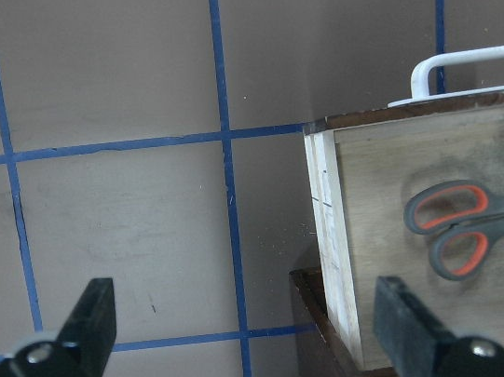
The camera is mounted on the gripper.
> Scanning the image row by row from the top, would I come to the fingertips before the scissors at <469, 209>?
No
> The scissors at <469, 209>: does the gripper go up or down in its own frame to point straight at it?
Down
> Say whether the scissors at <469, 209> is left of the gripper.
No
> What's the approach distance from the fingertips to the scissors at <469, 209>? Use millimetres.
About 216 mm
